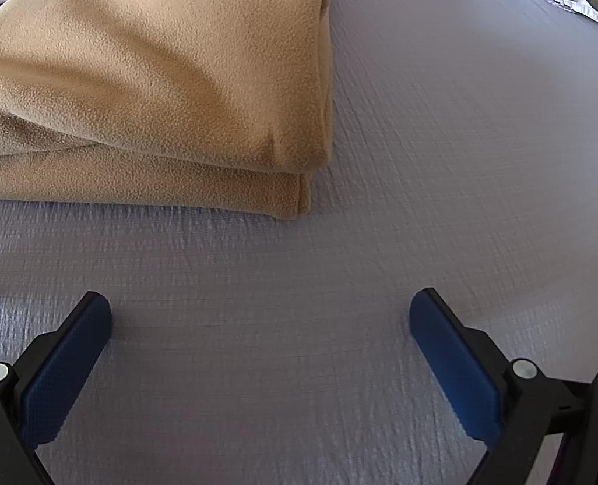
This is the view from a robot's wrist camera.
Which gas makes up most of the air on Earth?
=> Nitrogen
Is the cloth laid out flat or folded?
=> The cloth is folded.
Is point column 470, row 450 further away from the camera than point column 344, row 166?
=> Nope
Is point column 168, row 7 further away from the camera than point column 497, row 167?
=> Nope
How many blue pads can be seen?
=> Two
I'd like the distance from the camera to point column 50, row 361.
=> 3 in
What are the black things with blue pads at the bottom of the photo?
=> They are the fingers of the gripper.
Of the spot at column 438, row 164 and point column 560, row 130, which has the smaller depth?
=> The spot at column 438, row 164
